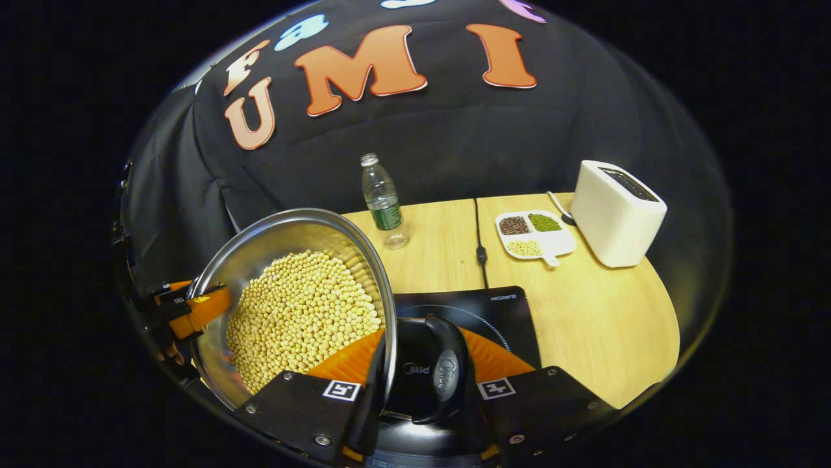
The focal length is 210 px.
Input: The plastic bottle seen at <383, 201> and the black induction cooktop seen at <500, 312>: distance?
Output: My estimate is 29.9 centimetres.
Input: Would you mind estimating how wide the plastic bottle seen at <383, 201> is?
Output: 6.4 centimetres, roughly.
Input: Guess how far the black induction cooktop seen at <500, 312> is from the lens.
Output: Maybe 23.6 centimetres.
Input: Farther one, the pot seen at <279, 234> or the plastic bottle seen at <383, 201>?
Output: The plastic bottle.
